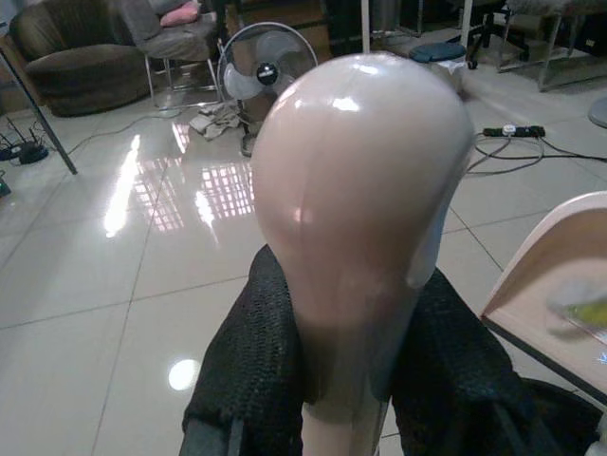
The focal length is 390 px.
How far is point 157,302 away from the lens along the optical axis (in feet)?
3.54

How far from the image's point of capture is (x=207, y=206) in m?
1.43

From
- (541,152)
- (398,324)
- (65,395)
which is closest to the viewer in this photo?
(398,324)

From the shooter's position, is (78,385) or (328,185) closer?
(328,185)

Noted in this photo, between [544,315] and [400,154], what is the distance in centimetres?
56.5

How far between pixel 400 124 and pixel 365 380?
46mm

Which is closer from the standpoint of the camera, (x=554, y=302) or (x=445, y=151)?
(x=445, y=151)

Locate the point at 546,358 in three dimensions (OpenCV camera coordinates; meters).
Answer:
(0.312, 0.169, 0.504)

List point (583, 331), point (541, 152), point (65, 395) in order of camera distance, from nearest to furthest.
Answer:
point (583, 331) → point (65, 395) → point (541, 152)

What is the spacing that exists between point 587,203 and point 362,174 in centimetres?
51.1

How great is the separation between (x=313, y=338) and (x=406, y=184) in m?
0.03

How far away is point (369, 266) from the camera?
7.4cm

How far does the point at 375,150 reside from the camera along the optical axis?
0.07 metres

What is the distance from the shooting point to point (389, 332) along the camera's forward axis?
6.5 cm

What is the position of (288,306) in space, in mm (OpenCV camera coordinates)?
(-3, 13, 68)

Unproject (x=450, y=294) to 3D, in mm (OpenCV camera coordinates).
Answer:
(29, 13, 78)

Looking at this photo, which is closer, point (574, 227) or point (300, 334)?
point (300, 334)

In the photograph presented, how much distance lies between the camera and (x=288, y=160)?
72mm

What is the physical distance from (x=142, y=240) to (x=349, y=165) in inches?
54.25

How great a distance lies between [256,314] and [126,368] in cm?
100.8

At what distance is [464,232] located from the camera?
1136mm

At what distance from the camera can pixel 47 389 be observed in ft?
2.98

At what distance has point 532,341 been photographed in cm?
52.1
